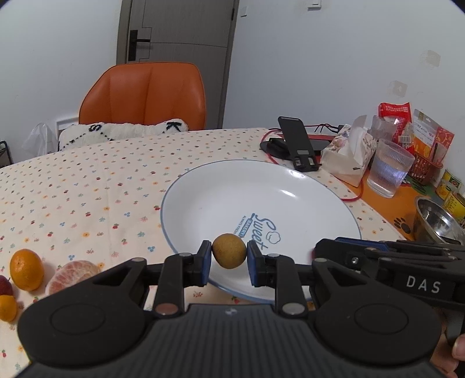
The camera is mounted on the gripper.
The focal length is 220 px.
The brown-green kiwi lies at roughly 145 millimeters from the camera.
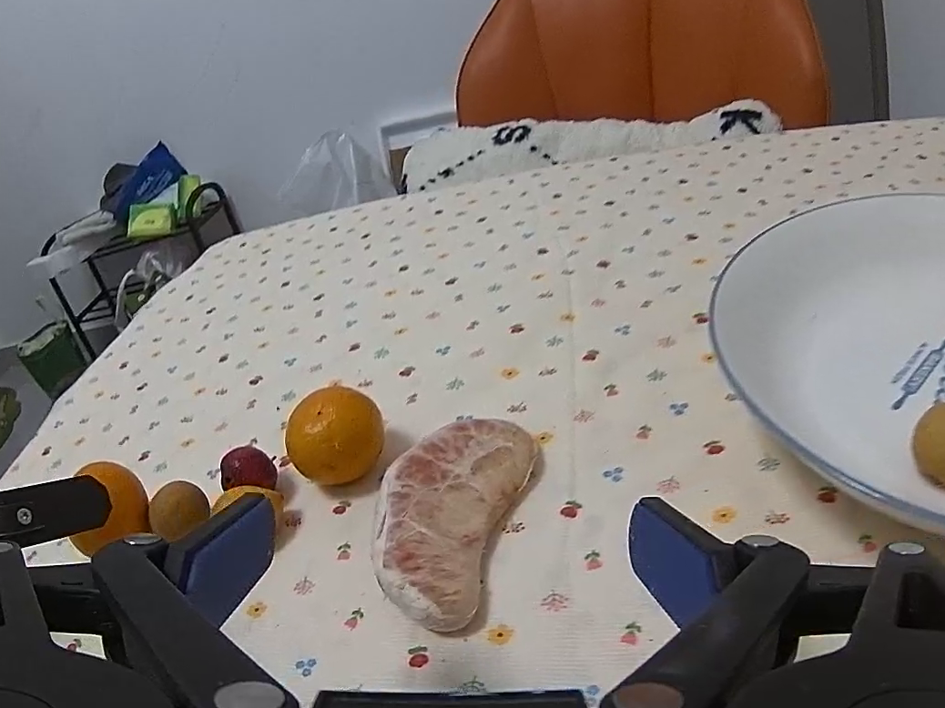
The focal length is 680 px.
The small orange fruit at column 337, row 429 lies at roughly 252 millimeters from the camera.
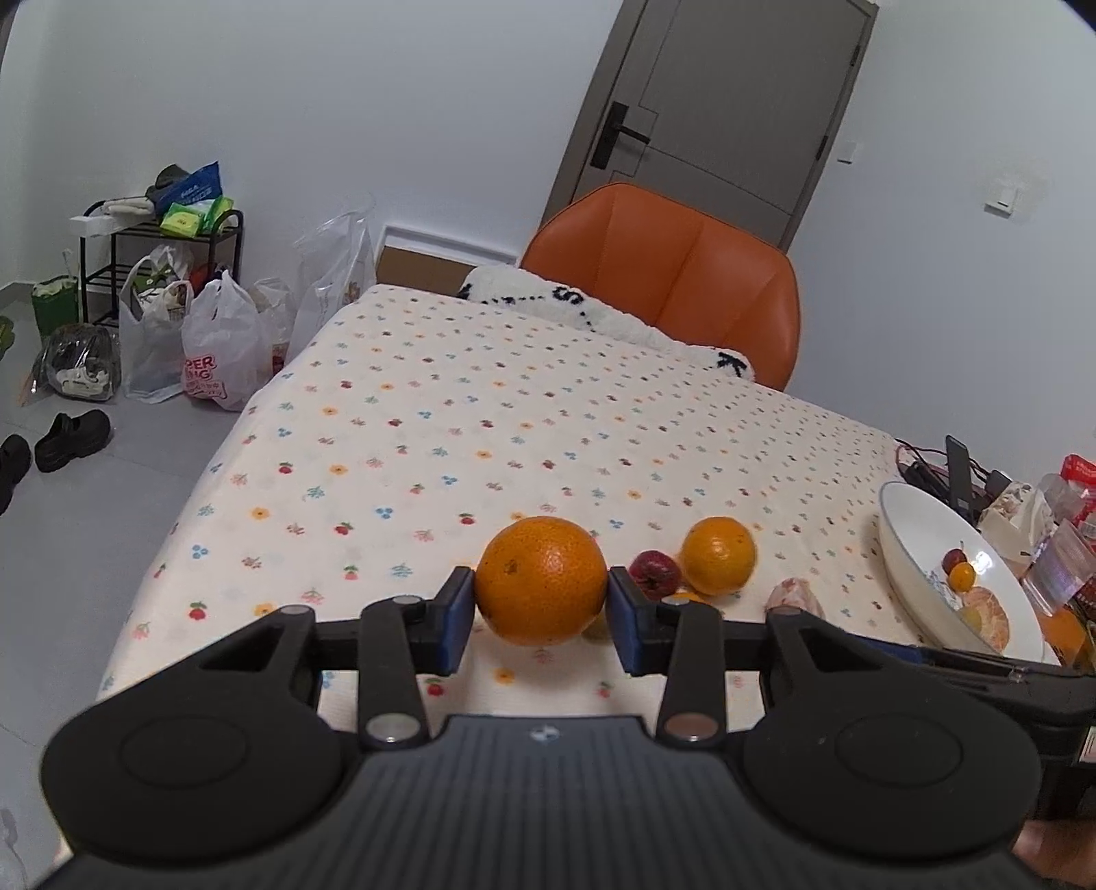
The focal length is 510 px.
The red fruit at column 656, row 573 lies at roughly 212 millimeters from the camera.
